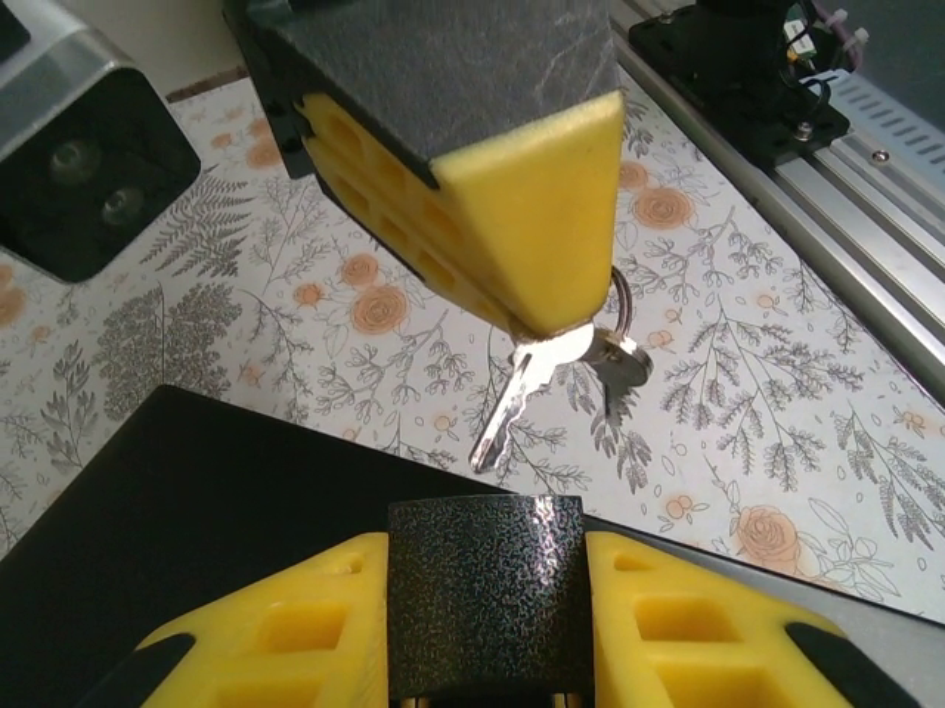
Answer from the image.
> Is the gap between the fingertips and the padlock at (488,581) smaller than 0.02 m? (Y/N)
Y
